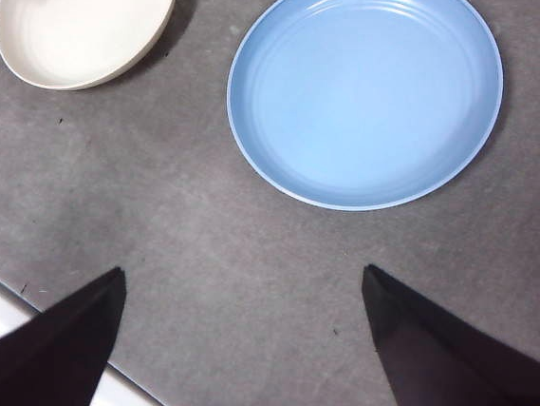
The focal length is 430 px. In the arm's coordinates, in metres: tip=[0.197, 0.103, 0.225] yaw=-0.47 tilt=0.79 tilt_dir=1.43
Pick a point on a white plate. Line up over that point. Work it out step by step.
White plate: pixel (83, 18)
Spot straight below the gripper: (329, 317)
Gap right in the image ≈ -0.226 m
Gap up in the image ≈ 0.291 m
Image right, in the arm's axes = (cos(yaw), sin(yaw)) = (cos(-0.47), sin(-0.47)) = (0.892, -0.453)
Image up, in the arm's axes = (-sin(yaw), cos(yaw)) = (0.453, 0.892)
Move = gap right × image right + gap up × image up = -0.226 × (0.892, -0.453) + 0.291 × (0.453, 0.892) = (-0.070, 0.362) m
Goal = tip + move = (0.197, 0.103) + (-0.070, 0.362) = (0.127, 0.465) m
Length of the move = √((-0.070)² + 0.362²) = 0.369 m
Lined up before moving (within 0.02 m)? 0.369 ≥ 0.02, so no
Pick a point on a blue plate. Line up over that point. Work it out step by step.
Blue plate: pixel (364, 83)
Spot straight below the gripper: (329, 317)
Gap right in the image ≈ 0.041 m
Gap up in the image ≈ 0.177 m
Image right, in the arm's axes = (cos(yaw), sin(yaw)) = (cos(-0.47), sin(-0.47)) = (0.892, -0.453)
Image up, in the arm's axes = (-sin(yaw), cos(yaw)) = (0.453, 0.892)
Move = gap right × image right + gap up × image up = 0.041 × (0.892, -0.453) + 0.177 × (0.453, 0.892) = (0.117, 0.139) m
Goal = tip + move = (0.197, 0.103) + (0.117, 0.139) = (0.314, 0.242) m
Length of the move = √(0.117² + 0.139²) = 0.182 m
Lined up before moving (within 0.02 m)? 0.182 ≥ 0.02, so no
